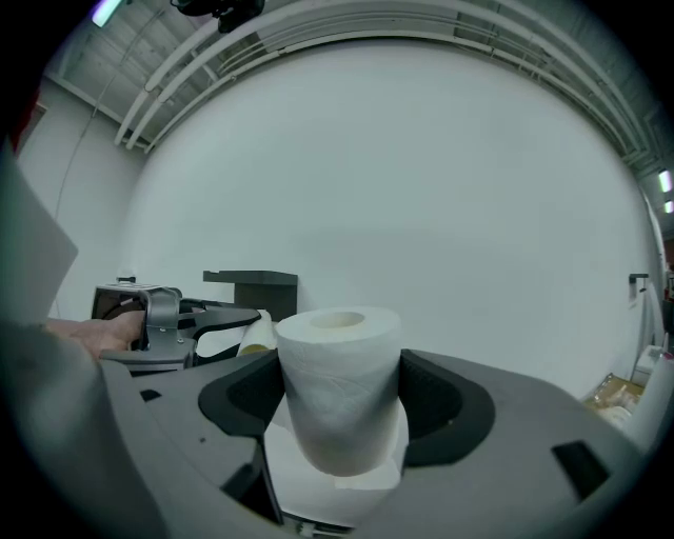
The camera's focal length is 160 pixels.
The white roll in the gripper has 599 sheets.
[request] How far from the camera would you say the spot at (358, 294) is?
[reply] ~0.285 m.
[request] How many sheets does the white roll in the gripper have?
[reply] 599 sheets
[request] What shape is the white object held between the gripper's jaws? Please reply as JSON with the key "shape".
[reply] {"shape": "cylinder"}
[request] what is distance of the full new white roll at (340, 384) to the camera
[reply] ~0.062 m.
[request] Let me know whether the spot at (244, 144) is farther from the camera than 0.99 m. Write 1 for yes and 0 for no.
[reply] 0
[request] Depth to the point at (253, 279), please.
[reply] ~0.223 m.
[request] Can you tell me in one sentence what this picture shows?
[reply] A gripper holds a white paper roll in front of a large, plain white wall, with another hand-held gripper device visible on the left.
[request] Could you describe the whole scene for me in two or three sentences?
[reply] A wide fisheye view shows a gripper with grey and black jaws grasping a white roll in an indoor space. Behind it is a big bare white wall with pipes running along the ceiling above, and a dark grey fixture stands out against the wall. On the left, a hand reaches into another gripper device, and some clutter can be seen at the right edge.
